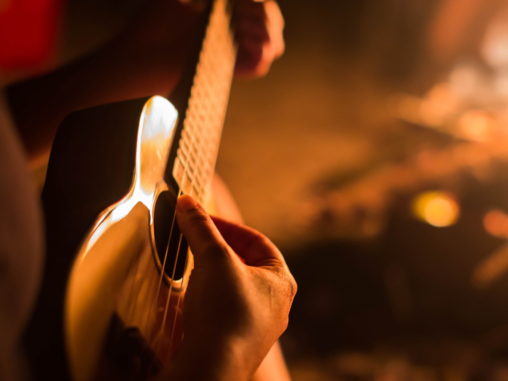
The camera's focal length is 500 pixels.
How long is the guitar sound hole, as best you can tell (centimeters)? 6.3 centimeters
